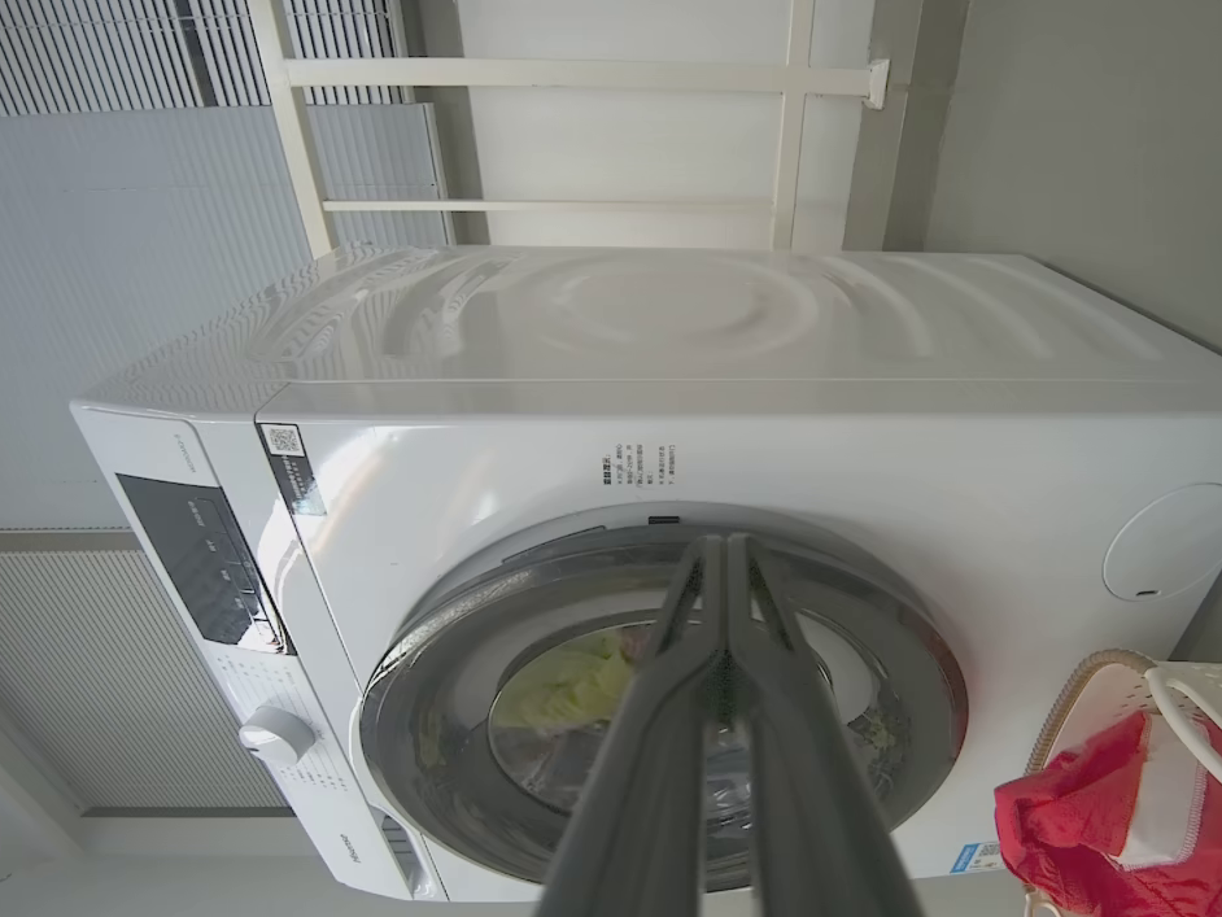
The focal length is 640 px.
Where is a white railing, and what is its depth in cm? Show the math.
Location: (795, 81)
Edge pixels: (275, 120), (802, 120)
Size in the image = 802 − 275 = 527 px
Physical size ≈ 75.8 cm
Distance from the camera = focal length × physical size ÷ size in the image = 640 × 75.8 ÷ 527 = 92.1 cm
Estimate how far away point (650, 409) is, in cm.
36.7
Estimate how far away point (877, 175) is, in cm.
103.9
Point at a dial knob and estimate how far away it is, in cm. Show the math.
Location: (276, 736)
Edge pixels: (251, 715), (300, 757)
Size in the image = √((300 − 251)² + (757 − 715)²) = 65 px
Physical size ≈ 4.9 cm
Distance from the camera = focal length × physical size ÷ size in the image = 640 × 4.9 ÷ 65 = 48.2 cm
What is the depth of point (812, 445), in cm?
38.1
